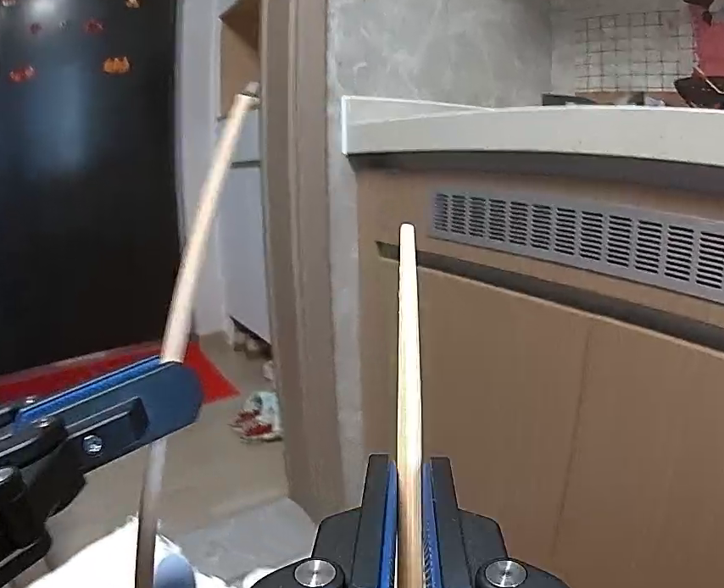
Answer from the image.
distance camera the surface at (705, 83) 0.844 meters
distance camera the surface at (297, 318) 0.950 meters
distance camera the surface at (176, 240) 2.203 meters
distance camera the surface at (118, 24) 1.859 meters
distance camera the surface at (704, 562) 0.448 meters
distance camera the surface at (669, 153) 0.428 meters
